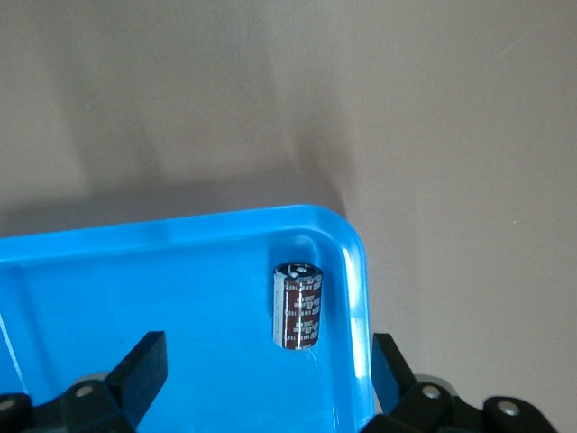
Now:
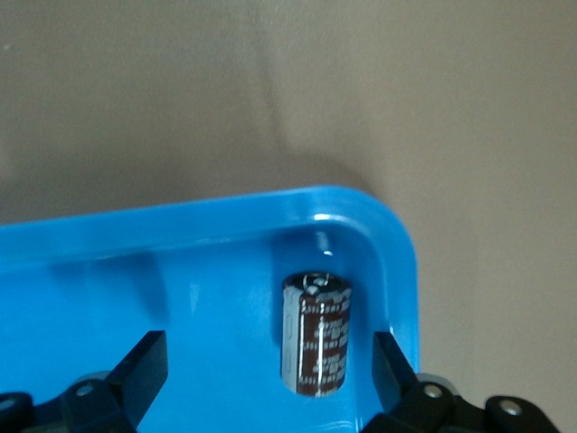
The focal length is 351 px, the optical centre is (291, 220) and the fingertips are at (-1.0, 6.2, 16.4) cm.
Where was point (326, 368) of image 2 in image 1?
[303, 329]
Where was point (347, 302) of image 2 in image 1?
[318, 284]
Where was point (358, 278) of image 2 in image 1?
[328, 268]
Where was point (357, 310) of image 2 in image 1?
[328, 291]
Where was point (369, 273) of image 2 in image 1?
[334, 264]
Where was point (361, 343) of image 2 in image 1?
[330, 314]
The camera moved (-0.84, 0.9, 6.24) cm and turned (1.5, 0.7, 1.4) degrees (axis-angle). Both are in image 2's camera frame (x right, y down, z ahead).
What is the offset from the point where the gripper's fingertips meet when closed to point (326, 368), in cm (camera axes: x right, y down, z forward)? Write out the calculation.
Same point in image 1: (303, 329)
Lens distortion: small
Corrected for the turn = (303, 329) rotated by (-1.5, -0.7, -1.4) degrees = (302, 339)
Shift in y = 339 − 368 = -29 px
Pixels from centre = 339 − 220 = 119 px
Depth = (focal length × move down − pixels from centre × move ahead) ÷ shift = (351 × 0.9 − 119 × 6.24) ÷ (-29) = (315.9 − 742.56) ÷ (-29) = -426.66 ÷ (-29) = 14.7 cm
Right of the camera = (x − centre x) × depth ÷ focal length = (326 − 291) × 14.7 ÷ 351 = 1.5 cm
Down from the camera = (y − centre y) × depth ÷ focal length = (368 − 220) × 14.7 ÷ 351 = 6.2 cm
Offset = (right, down, depth) − fingertips = (1.5, 6.2, 14.7) − (-1.0, 6.2, 16.4) = (2.5, 0.0, -1.7) cm
Between the fingers? maybe
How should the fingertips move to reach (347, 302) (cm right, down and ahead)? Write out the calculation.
Same point in image 1: (318, 284)
Lens distortion: small
Corrected for the turn = (318, 284) rotated by (-1.5, -0.7, -1.4) degrees = (315, 293)
Shift in x = 315 − 347 = -32 px
Pixels from centre = 315 − 291 = 24 px
Depth = (focal length × move right − pixels from centre × move ahead) ÷ shift = (351 × (-0.84) − 24 × 6.24) ÷ (-32) = (-294.84 − 149.76) ÷ (-32) = -444.6 ÷ (-32) = 13.9 cm
Right of the camera = (x − centre x) × depth ÷ focal length = (347 − 291) × 13.9 ÷ 351 = 2.2 cm
Down from the camera = (y − centre y) × depth ÷ focal length = (302 − 220) × 13.9 ÷ 351 = 3.2 cm
Offset = (right, down, depth) − fingertips = (2.2, 3.2, 13.9) − (-1.0, 6.2, 16.4) = (3.2, -3.0, -2.5) cm
Between the fingers? no
